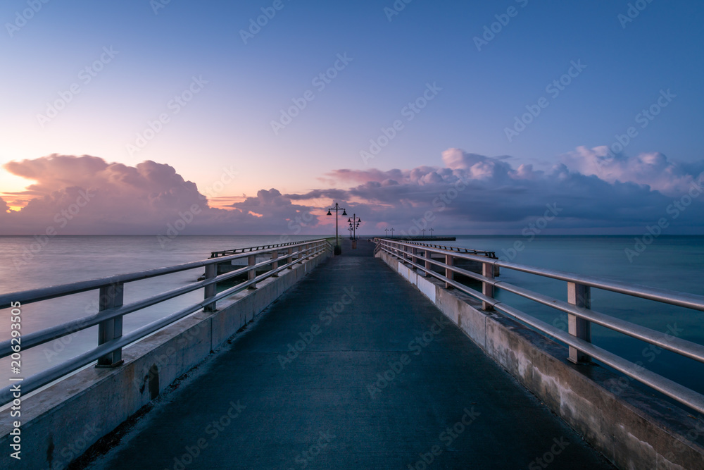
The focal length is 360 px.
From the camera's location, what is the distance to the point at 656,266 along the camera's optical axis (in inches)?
2344

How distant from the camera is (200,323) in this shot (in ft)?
15.9

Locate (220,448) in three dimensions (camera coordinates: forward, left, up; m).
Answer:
(2.94, 1.07, -1.75)

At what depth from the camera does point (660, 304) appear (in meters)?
23.6

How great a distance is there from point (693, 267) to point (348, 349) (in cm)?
7463

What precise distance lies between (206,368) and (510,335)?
385 centimetres

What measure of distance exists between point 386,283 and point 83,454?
10.4 m

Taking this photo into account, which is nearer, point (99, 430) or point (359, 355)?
point (99, 430)

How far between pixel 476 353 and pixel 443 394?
1.53 meters

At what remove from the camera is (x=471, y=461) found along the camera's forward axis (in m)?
2.78

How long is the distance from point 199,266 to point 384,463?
3.62 metres

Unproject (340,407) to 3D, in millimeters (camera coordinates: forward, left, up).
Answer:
(3594, 116, -1728)

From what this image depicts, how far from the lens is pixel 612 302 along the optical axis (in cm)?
2336

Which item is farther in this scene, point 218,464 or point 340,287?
point 340,287

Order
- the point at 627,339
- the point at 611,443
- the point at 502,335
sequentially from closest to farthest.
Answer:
the point at 611,443
the point at 502,335
the point at 627,339

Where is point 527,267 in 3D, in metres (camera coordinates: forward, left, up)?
(4.48, -2.20, -0.40)

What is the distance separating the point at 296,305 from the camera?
8883 mm

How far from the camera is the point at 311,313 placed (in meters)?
7.95

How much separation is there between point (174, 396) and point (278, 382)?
1091 mm

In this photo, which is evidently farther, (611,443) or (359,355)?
(359,355)

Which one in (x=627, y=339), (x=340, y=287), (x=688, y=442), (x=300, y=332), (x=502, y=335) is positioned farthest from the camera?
(x=627, y=339)

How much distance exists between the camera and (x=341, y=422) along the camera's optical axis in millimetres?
3320

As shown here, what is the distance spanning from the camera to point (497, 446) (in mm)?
2967
